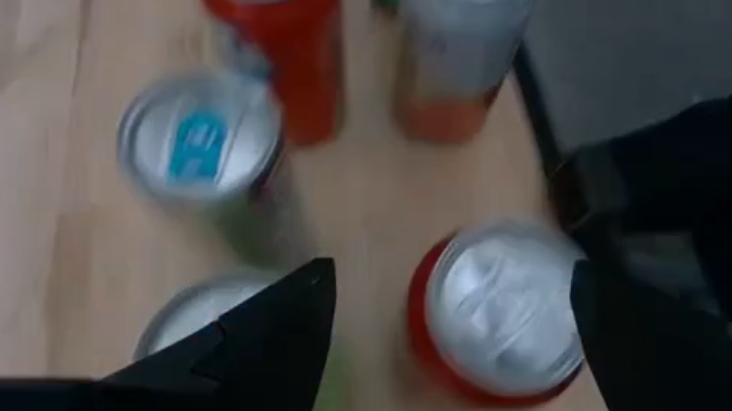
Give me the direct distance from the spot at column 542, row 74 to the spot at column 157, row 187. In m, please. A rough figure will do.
0.39 m
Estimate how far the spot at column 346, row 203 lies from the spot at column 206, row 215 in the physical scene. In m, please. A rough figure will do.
0.15 m
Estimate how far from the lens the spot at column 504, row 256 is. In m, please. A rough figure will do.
0.16 m
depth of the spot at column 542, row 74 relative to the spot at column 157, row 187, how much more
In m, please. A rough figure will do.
0.29 m
